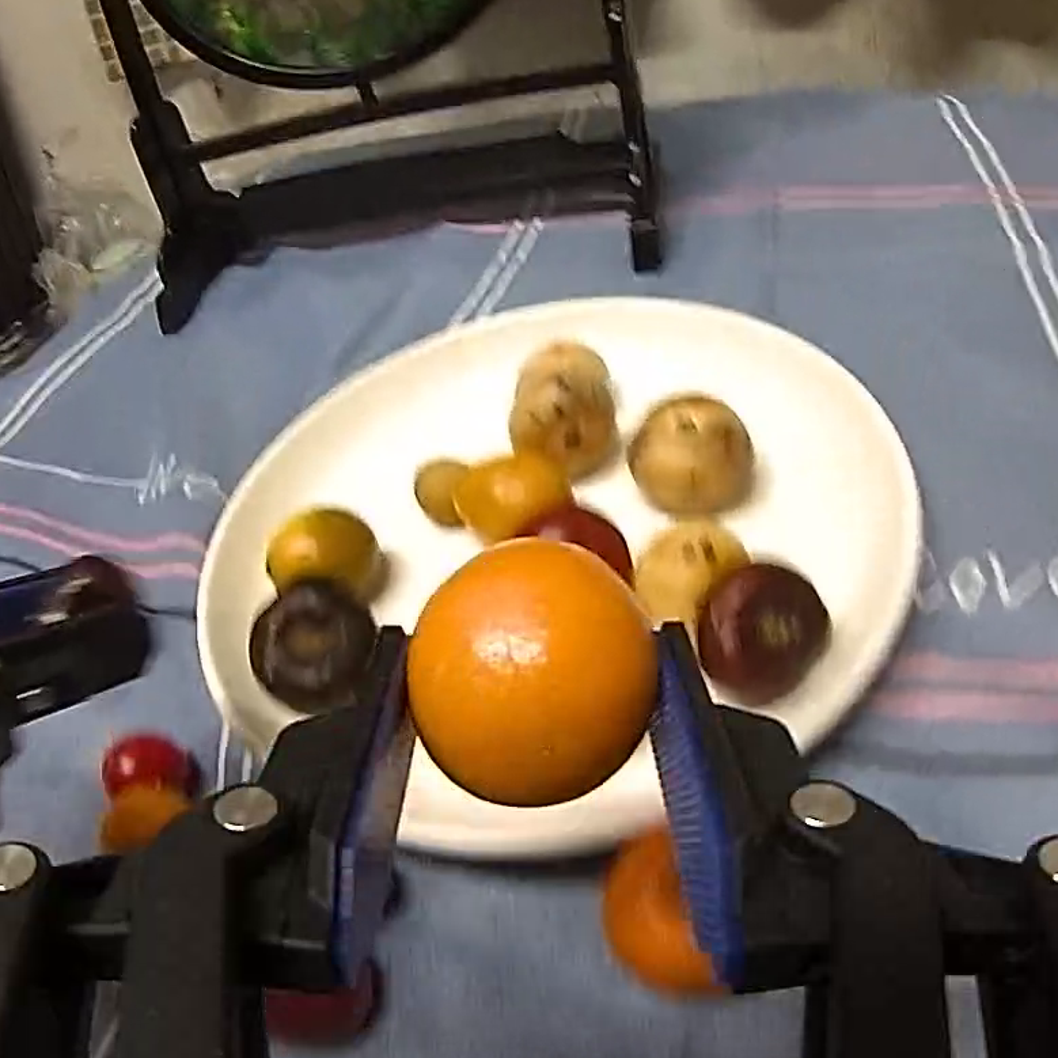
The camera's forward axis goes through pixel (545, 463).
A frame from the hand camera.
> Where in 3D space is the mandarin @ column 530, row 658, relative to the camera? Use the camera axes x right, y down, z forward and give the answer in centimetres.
(-0.1, 2.7, 10.1)
